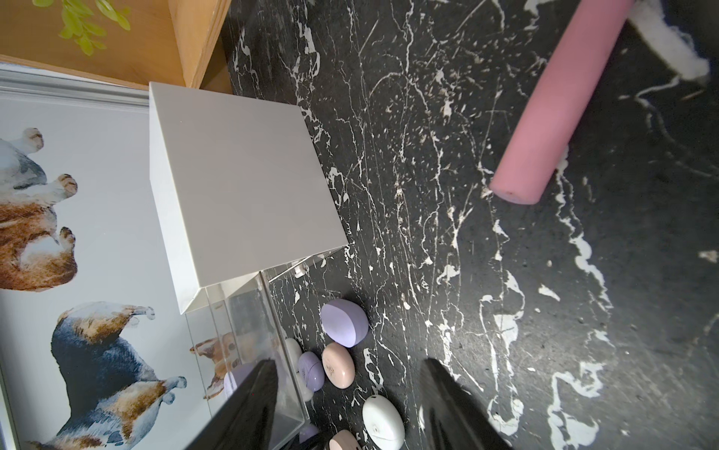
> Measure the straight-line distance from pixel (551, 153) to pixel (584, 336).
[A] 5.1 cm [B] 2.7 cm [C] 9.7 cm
[C]
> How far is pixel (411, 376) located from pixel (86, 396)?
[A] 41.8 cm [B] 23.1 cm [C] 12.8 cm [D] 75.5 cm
[D]
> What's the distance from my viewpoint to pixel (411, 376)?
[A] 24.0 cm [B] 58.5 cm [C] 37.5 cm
[A]
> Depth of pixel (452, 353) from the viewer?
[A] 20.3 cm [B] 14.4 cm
[A]
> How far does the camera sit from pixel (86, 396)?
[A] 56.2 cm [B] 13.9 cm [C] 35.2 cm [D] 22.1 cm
[A]
